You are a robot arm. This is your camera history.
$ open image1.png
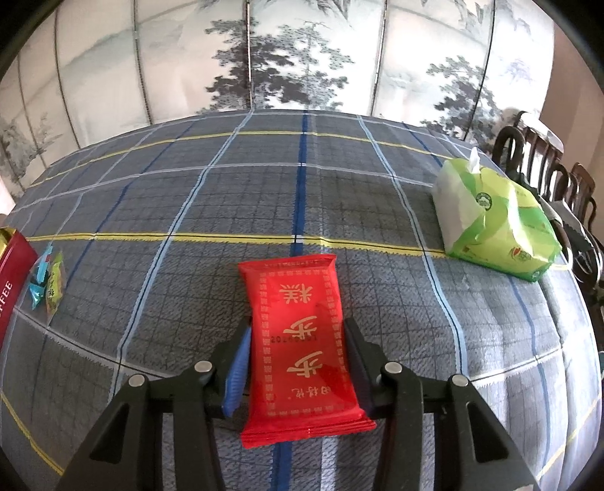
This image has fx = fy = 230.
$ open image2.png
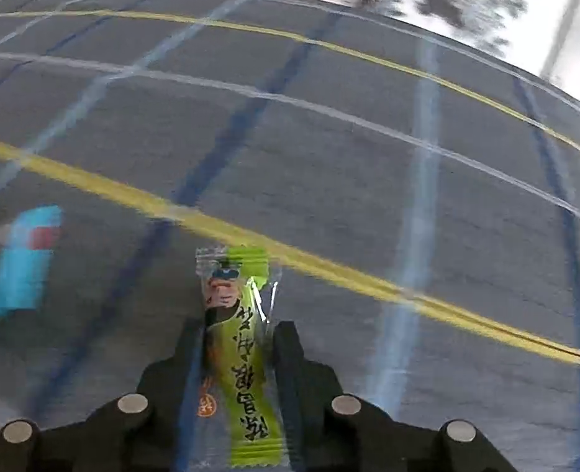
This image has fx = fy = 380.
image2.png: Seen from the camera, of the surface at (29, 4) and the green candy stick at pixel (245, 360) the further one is the surface at (29, 4).
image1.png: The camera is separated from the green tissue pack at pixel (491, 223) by thirteen centimetres.
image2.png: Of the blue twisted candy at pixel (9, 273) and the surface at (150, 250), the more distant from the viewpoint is the surface at (150, 250).
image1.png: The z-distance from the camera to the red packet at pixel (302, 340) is eleven centimetres.
